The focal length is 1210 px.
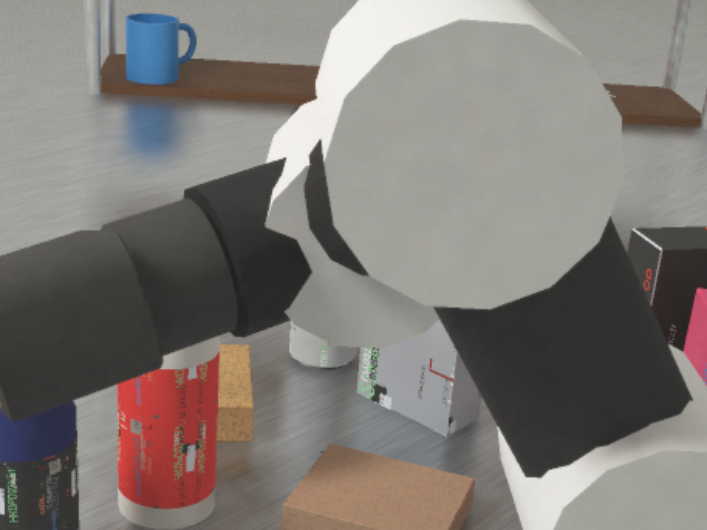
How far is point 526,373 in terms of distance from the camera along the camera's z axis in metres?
0.393

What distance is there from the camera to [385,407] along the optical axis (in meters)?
0.899

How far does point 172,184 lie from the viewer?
1.345 metres

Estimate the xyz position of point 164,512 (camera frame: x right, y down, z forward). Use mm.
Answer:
(-114, 150, 727)

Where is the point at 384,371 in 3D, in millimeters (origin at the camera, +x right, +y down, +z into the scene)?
(23, 79, 891)

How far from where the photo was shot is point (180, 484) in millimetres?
722

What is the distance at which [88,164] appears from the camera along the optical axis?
4.555 ft

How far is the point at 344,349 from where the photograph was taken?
0.945 m

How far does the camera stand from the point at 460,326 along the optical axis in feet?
1.303

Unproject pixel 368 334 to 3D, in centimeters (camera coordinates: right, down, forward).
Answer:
(0.6, 2.9, 50.3)

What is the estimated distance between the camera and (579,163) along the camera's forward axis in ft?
1.148

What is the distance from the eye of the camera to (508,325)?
386mm
